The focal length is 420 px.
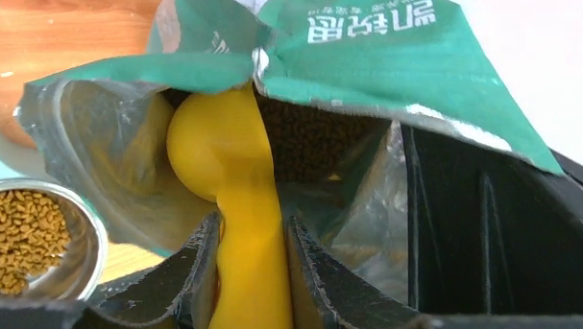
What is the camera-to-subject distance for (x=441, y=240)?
0.138 m

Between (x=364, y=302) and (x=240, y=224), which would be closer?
(x=364, y=302)

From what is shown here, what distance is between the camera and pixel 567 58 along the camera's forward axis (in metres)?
0.599

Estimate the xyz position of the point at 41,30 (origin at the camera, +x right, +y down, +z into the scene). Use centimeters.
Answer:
(-20.0, -10.8, 31.7)

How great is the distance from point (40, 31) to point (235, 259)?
30.4 cm

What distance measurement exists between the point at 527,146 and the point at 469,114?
0.017 meters

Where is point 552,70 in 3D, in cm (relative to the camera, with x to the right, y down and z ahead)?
(36.4, -13.1, 61.2)

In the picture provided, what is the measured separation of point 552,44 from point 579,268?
609 mm

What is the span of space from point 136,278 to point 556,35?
2.077ft

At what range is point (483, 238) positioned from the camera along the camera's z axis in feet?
0.408

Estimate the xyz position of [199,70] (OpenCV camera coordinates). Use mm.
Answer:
(-25, -26, 112)

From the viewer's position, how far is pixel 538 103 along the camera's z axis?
2.074 ft

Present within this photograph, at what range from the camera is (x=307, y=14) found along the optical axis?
131mm

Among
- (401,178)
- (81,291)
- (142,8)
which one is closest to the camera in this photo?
(401,178)

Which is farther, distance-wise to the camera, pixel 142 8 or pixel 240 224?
pixel 142 8

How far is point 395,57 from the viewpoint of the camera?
117 millimetres

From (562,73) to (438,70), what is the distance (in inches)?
23.64

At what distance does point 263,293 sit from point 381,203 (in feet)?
0.233

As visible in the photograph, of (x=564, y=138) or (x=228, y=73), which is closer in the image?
(x=228, y=73)

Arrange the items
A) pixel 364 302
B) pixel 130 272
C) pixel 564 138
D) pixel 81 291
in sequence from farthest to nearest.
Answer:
pixel 564 138 → pixel 130 272 → pixel 81 291 → pixel 364 302

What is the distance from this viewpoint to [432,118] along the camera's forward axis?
10.7cm

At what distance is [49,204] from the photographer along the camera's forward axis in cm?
32.4

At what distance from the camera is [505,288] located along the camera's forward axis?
124 millimetres
